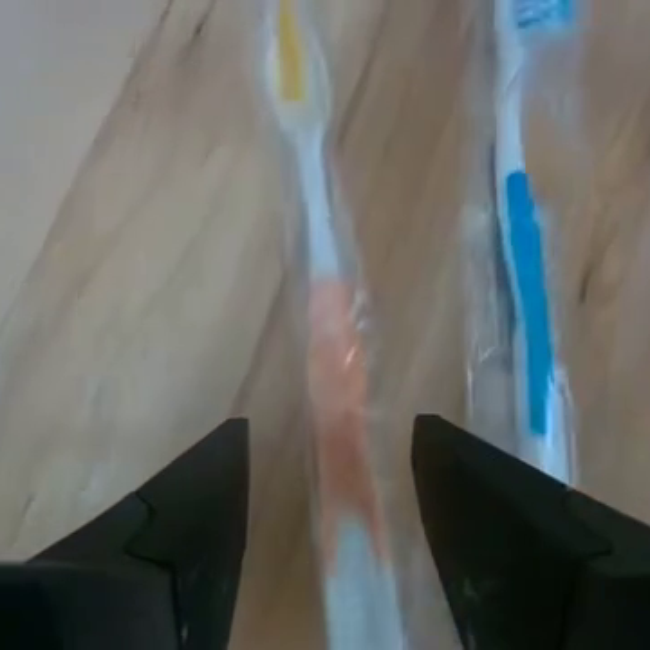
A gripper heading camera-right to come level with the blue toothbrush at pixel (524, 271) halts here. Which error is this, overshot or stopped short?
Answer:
Stopped short.
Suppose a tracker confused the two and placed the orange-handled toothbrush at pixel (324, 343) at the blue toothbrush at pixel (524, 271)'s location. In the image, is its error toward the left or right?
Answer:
Right.
